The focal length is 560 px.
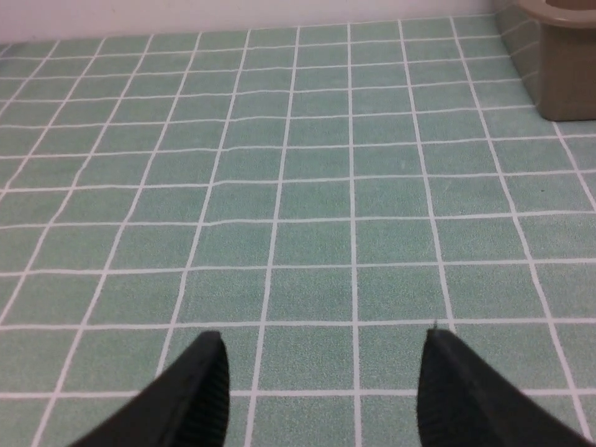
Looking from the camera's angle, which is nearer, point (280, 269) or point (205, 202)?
point (280, 269)

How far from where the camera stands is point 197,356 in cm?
10.2

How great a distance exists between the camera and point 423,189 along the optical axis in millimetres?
355

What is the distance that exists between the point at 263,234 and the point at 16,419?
15.6 centimetres

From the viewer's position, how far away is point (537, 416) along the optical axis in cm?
8.1

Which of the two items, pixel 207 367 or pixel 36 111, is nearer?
pixel 207 367

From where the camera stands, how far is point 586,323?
0.893 ft

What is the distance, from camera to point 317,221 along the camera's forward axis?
0.34 m

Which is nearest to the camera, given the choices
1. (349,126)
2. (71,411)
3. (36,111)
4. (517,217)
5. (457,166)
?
(71,411)

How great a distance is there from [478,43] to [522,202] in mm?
215

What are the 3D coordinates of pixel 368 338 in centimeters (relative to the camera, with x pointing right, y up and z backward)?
(3.5, -5.7, -27.6)

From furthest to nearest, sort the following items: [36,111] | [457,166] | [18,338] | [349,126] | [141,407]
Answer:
[36,111] > [349,126] > [457,166] > [18,338] > [141,407]

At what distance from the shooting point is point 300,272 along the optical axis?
0.31m

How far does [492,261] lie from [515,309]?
0.111 feet

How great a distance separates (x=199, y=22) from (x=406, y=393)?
443 mm

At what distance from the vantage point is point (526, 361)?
0.853ft

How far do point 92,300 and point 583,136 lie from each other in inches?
13.06

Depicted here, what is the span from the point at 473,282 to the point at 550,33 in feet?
0.54

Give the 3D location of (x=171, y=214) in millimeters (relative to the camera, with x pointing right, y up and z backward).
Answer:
(-80, 6, -356)

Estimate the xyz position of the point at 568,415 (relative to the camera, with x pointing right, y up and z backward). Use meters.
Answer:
(0.117, -0.083, -0.239)

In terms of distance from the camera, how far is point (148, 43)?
0.54 metres

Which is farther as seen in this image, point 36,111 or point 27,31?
point 27,31

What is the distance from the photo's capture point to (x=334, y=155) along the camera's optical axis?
389mm
